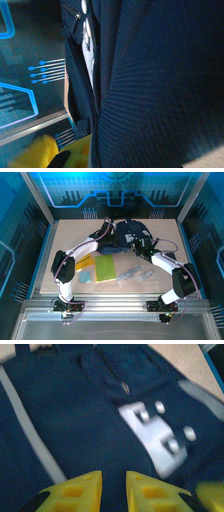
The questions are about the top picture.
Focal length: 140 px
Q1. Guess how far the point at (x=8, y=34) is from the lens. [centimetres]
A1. 37

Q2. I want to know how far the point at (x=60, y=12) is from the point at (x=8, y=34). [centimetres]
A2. 15

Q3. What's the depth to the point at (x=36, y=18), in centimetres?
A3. 38

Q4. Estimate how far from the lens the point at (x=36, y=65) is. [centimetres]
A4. 49

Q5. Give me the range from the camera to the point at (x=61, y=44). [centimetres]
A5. 48

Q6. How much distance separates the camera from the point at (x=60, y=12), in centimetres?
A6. 40

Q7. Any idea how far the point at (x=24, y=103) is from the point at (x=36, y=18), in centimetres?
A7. 40

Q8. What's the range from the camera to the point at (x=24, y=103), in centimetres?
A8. 61

